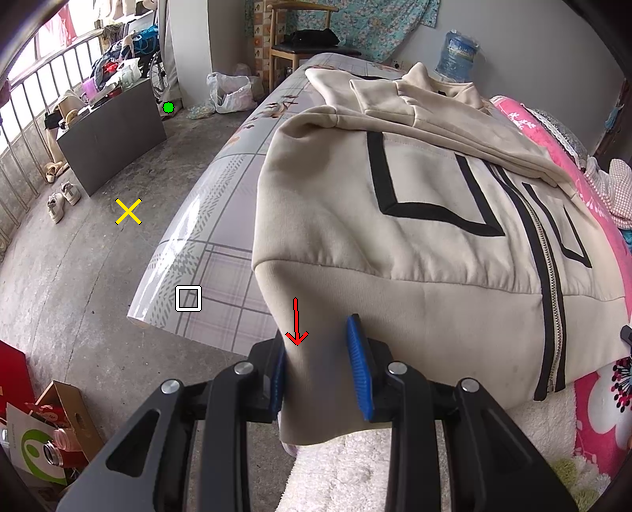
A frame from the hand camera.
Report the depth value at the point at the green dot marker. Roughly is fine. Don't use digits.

One hundred fifteen centimetres

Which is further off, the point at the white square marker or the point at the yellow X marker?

The point at the yellow X marker

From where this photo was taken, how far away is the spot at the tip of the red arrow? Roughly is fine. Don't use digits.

Ten centimetres

